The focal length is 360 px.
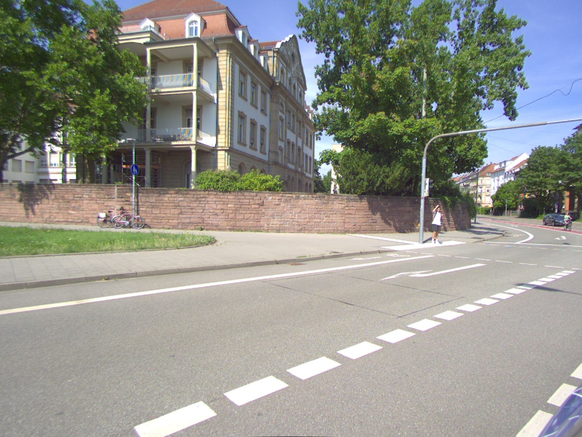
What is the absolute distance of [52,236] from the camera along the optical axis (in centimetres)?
1315

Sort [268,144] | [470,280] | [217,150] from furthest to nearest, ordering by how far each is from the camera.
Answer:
[268,144], [217,150], [470,280]

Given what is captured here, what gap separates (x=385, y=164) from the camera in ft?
68.4

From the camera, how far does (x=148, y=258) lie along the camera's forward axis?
32.7 ft

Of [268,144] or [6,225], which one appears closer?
[6,225]

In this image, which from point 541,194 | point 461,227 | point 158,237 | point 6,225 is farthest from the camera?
point 541,194

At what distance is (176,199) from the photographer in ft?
65.0

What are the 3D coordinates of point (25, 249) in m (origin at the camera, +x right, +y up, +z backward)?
(-7.12, -0.79, -9.77)

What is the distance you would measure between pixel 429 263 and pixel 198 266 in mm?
6814

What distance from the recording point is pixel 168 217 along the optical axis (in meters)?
19.9

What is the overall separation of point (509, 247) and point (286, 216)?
11.2m

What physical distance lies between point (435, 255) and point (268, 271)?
7.06m

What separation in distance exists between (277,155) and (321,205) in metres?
23.1

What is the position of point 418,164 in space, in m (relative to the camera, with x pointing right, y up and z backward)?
(9.21, 3.74, -25.94)

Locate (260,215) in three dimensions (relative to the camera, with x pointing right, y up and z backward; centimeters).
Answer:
(-168, 17, -2026)

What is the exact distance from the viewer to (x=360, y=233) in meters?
21.3

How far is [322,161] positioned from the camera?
24.0 metres

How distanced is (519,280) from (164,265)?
8.37 m

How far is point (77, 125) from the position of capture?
68.7ft

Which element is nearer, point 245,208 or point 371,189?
point 245,208

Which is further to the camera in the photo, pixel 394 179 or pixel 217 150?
pixel 217 150

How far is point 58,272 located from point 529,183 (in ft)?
294

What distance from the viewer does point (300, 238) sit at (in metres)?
17.1
